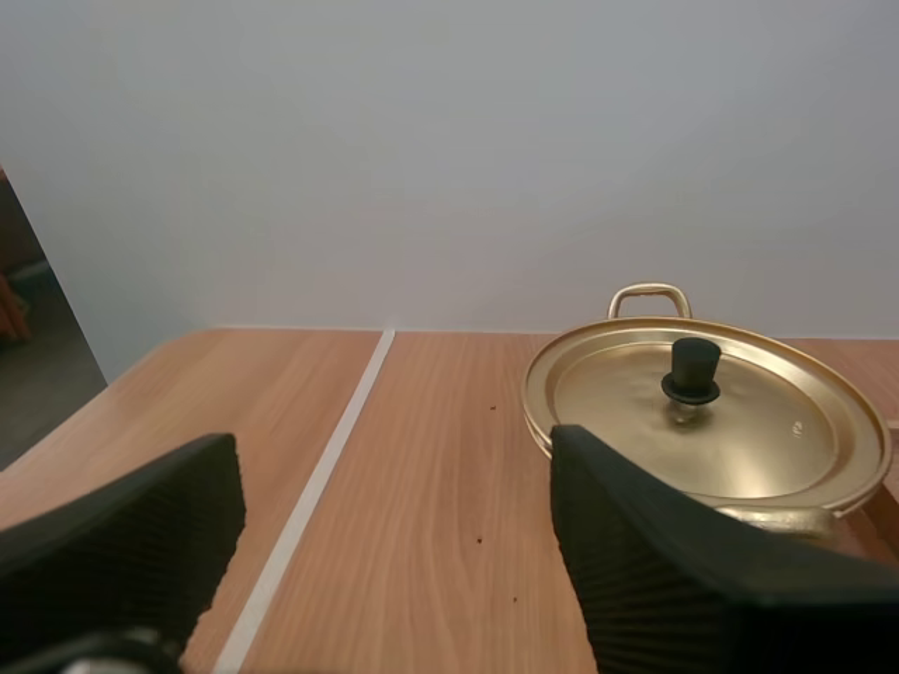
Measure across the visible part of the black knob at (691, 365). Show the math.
True span ~ 3.3 cm
Opposite edges: (691, 337), (691, 403)
Apparent span = 403 - 337 = 66 px
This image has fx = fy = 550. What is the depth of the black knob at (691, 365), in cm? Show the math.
Depth = focal length * true span / apparent span = 550 * 3.3 / 66 = 27.5 cm
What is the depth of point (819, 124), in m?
0.398
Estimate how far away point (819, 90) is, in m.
0.388
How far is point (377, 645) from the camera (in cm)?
25.1
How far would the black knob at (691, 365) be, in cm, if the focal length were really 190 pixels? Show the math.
Depth = focal length * true span / apparent span = 190 * 3.3 / 66 = 9.5 cm
